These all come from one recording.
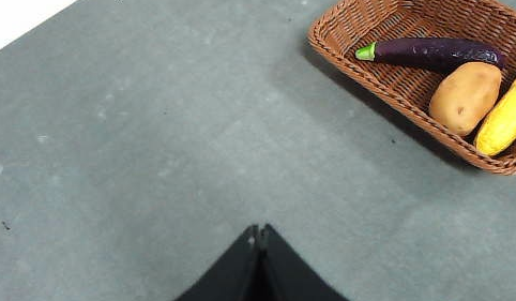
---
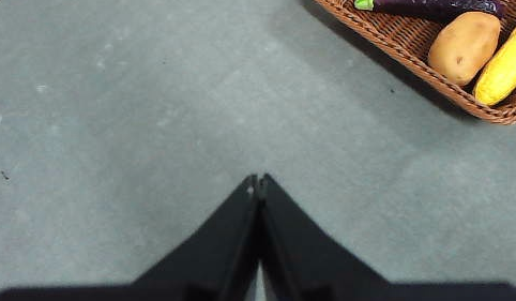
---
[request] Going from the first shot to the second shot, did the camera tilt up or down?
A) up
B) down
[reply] B
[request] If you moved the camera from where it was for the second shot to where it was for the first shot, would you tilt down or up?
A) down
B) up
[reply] B
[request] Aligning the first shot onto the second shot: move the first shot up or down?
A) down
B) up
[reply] B
